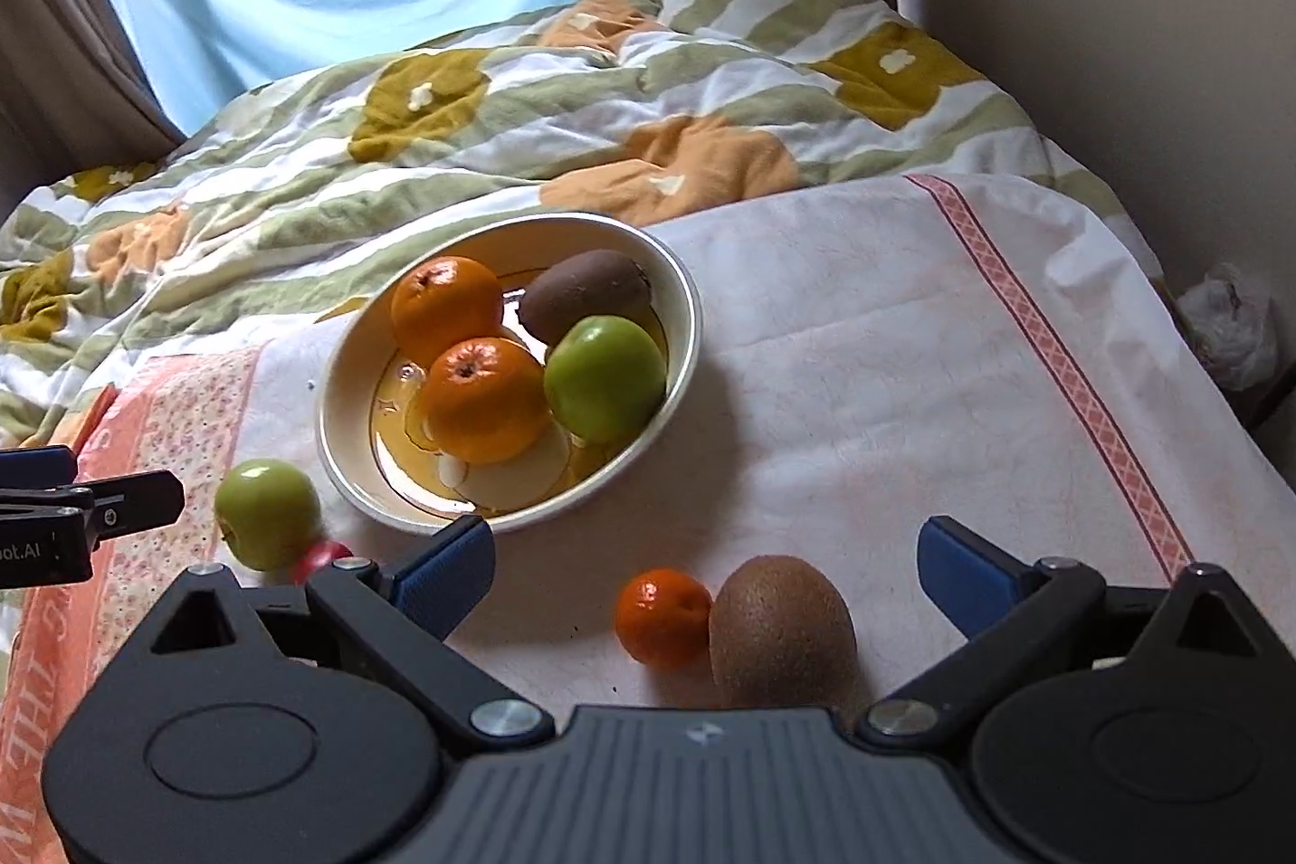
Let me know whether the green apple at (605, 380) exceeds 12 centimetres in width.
no
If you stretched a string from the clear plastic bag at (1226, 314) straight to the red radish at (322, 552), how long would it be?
approximately 87.0 centimetres
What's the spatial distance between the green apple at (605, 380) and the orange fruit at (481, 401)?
approximately 5.4 centimetres
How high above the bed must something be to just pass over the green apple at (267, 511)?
approximately 5.0 centimetres
